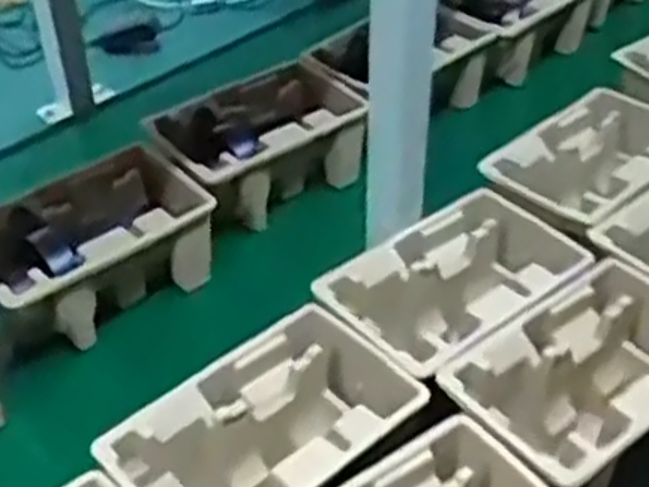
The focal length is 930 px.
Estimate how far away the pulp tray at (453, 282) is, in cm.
84.7
